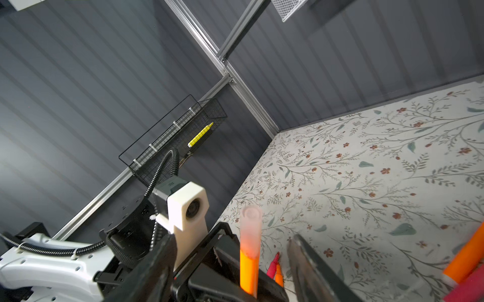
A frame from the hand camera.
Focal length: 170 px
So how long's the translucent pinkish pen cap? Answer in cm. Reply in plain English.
Taking its longest dimension, the translucent pinkish pen cap measures about 3.7 centimeters.
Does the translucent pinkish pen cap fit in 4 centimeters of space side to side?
Yep.
